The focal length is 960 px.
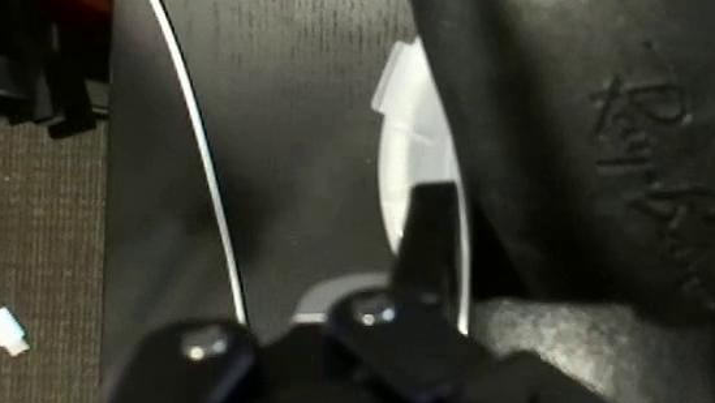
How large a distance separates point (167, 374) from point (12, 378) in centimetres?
132.5

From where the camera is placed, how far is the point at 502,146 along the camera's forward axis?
0.485ft

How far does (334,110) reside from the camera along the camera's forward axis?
0.430 m

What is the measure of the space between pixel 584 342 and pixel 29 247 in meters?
1.245

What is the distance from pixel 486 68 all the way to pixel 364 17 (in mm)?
286

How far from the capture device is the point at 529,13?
140mm

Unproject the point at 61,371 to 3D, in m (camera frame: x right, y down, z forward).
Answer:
(-0.365, 0.212, 1.335)

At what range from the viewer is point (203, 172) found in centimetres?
44.7

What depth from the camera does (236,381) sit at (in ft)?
0.355

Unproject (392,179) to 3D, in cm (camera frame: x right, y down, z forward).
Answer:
(0.8, -0.5, 21.1)

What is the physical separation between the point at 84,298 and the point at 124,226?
880 millimetres

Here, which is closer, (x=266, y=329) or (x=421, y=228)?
(x=421, y=228)

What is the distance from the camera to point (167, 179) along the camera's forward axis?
0.451 metres

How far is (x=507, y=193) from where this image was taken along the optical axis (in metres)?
0.150

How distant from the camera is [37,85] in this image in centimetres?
49.4

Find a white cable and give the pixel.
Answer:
[160, 21]

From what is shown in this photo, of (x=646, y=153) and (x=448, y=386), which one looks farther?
(x=646, y=153)

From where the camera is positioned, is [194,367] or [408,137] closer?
[194,367]
